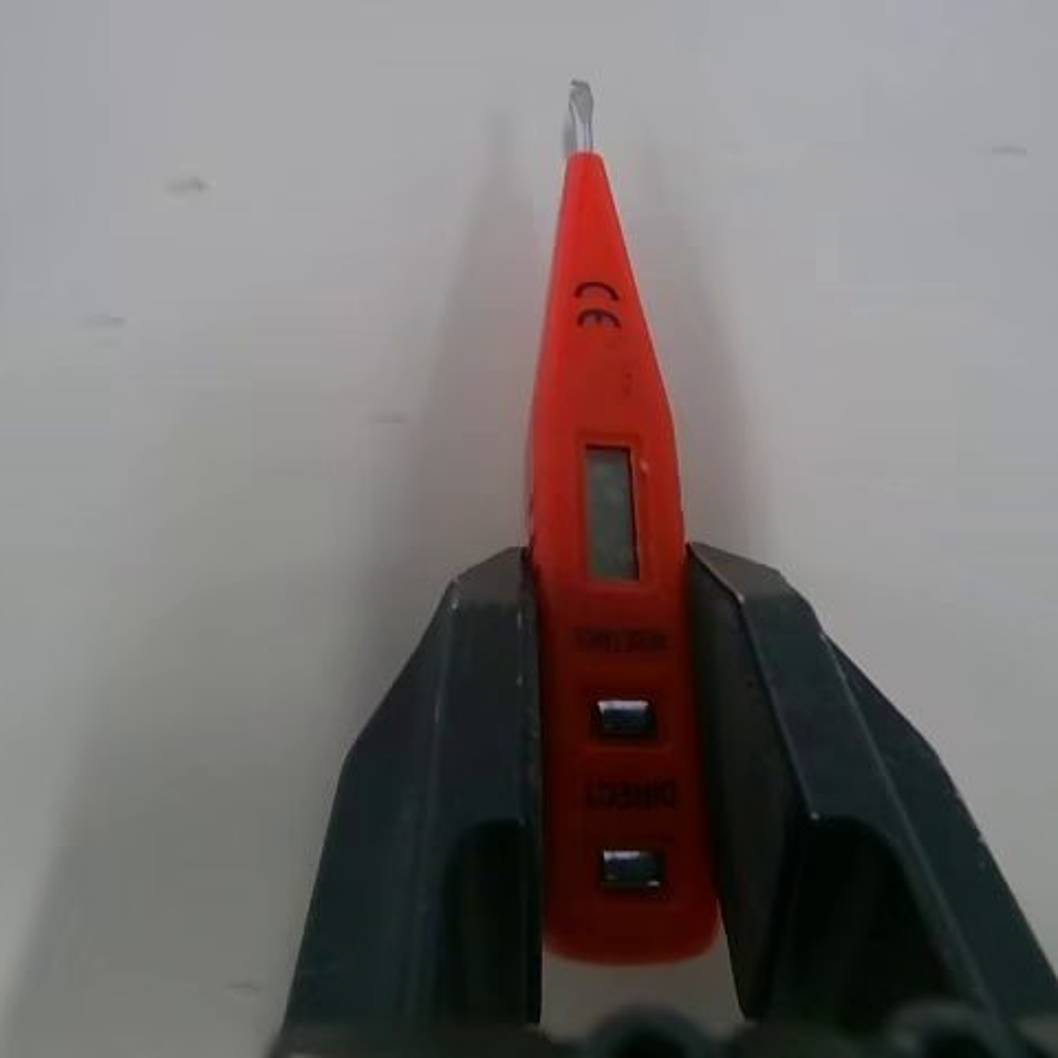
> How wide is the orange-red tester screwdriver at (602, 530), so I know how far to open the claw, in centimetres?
Around 1.5cm, I'd say.
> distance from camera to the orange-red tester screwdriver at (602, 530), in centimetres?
The camera is 8.8cm from the orange-red tester screwdriver at (602, 530).
